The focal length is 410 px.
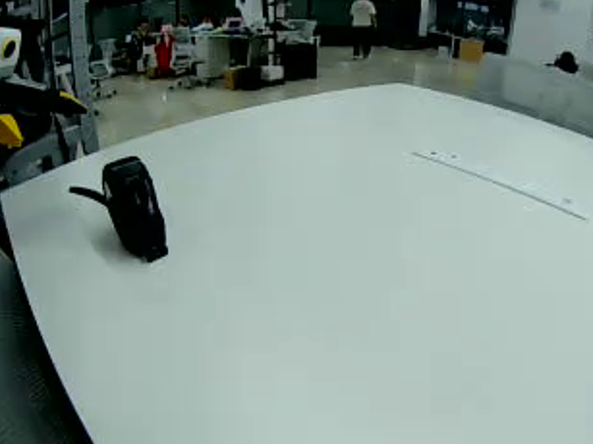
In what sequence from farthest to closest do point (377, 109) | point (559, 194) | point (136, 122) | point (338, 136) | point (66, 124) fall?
point (136, 122)
point (66, 124)
point (377, 109)
point (338, 136)
point (559, 194)

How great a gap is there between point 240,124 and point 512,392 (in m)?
0.694

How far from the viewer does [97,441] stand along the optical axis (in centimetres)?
21.0

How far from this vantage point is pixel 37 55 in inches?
39.89

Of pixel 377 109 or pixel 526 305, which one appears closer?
pixel 526 305

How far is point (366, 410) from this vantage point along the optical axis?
233 mm

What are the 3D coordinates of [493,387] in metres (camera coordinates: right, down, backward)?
(0.134, 0.112, -0.240)

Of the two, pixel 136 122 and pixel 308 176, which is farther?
pixel 136 122

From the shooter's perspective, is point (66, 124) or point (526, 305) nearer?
point (526, 305)

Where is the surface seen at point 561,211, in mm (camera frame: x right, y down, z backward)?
(360, -24, -477)

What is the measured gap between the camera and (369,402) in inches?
9.37

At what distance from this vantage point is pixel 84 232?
0.444 metres

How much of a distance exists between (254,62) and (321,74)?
911mm

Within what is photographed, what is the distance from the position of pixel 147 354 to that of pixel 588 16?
6.547m

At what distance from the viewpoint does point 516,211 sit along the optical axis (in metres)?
0.474

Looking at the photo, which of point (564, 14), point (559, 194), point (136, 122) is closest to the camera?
point (559, 194)

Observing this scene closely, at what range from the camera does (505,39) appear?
5475 mm

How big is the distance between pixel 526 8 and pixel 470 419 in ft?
21.223

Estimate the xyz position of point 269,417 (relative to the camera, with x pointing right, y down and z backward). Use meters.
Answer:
(-0.019, 0.119, -0.230)

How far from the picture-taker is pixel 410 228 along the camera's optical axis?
43.0 cm

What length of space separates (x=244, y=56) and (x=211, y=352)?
559.4cm

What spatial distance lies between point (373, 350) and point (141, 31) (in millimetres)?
6835

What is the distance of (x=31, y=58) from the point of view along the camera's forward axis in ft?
3.277
